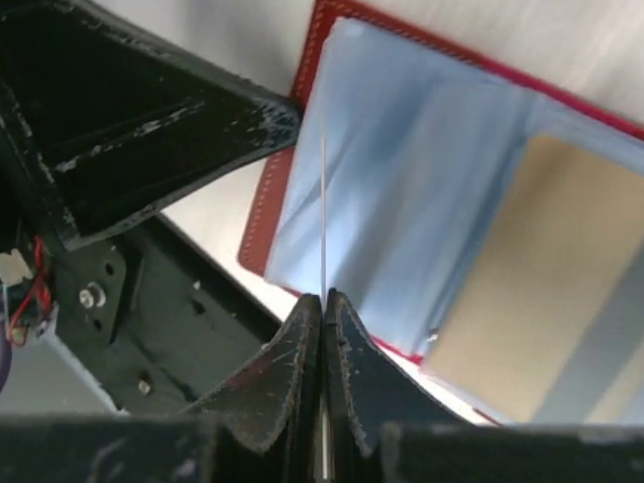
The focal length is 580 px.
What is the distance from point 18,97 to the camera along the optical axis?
0.469 feet

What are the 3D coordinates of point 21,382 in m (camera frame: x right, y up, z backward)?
(-0.205, -0.096, -0.402)

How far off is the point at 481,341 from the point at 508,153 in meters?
0.060

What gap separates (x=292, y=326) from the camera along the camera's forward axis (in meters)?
0.117

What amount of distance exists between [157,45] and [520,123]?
10.2 cm

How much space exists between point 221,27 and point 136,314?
0.513 feet

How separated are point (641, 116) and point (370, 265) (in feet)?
0.305

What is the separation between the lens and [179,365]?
0.941ft

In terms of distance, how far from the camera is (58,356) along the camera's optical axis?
355 millimetres

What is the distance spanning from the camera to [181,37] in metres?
0.221

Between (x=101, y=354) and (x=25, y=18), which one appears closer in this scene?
(x=25, y=18)

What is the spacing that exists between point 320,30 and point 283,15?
0.016 meters

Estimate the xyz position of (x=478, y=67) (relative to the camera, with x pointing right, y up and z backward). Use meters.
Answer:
(0.044, 0.049, -0.160)

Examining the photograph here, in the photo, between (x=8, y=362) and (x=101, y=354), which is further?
(x=8, y=362)

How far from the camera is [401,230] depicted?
7.38 inches

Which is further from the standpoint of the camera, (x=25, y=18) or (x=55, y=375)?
(x=55, y=375)

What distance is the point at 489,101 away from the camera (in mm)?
160

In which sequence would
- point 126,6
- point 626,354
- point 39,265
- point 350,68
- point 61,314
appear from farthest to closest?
point 61,314 → point 39,265 → point 126,6 → point 350,68 → point 626,354

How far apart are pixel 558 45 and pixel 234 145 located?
99 mm

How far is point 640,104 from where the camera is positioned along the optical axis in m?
0.140

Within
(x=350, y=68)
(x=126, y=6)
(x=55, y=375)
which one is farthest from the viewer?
(x=55, y=375)

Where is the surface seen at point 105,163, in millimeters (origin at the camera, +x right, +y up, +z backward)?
(-60, 22, -163)

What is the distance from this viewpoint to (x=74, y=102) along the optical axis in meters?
0.153
